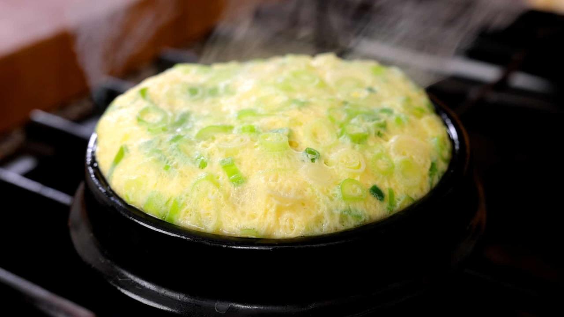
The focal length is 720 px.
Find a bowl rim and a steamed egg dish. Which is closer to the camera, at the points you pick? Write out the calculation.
Bowl rim: at (296, 241), depth ≈ 23.3 cm
Steamed egg dish: at (273, 144), depth ≈ 25.8 cm
Comparison: 23.3 < 25.8
Answer: bowl rim
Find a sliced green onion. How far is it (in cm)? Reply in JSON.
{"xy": [213, 131], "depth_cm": 27.1}
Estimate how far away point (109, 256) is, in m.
0.264
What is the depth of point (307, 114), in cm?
27.8
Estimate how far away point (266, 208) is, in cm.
24.2
